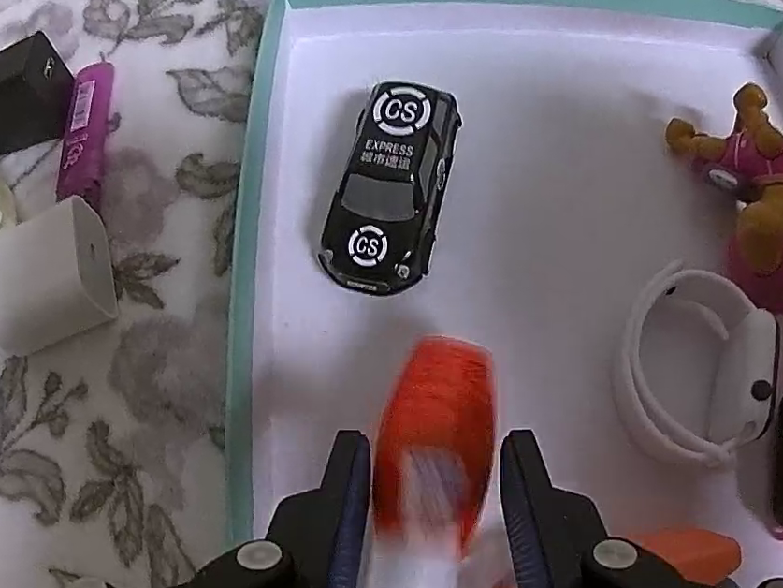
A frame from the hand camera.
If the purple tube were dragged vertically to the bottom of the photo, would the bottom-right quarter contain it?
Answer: no
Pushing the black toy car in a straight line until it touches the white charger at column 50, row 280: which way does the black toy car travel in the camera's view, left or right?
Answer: left
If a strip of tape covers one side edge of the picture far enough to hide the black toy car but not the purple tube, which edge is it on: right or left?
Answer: right
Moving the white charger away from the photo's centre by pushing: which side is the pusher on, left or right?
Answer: right
